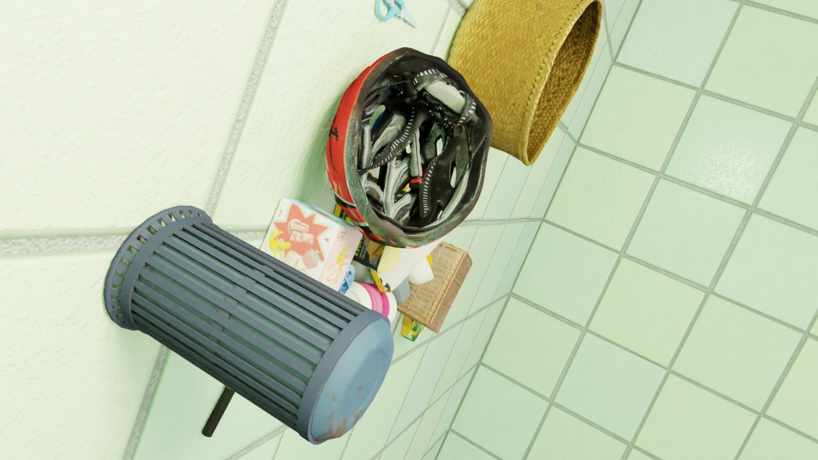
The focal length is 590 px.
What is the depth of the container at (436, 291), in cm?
132.4
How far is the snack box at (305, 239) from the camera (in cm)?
76.2
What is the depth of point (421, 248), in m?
1.104
